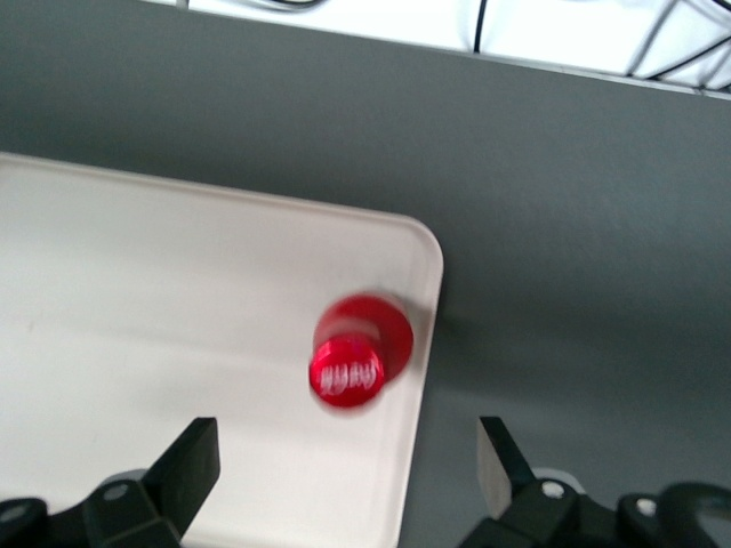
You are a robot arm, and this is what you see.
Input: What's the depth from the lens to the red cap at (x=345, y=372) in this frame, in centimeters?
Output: I'd say 14.9 centimeters.
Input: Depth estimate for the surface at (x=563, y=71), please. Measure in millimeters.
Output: Estimated at 331 millimeters.
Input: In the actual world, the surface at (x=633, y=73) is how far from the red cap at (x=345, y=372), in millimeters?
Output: Around 332 millimeters, point to point.
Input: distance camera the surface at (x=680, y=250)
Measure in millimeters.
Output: I'd say 328 millimeters.
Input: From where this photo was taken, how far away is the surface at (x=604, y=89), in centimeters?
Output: That's 33.0 centimeters.
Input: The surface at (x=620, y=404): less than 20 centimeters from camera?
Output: no
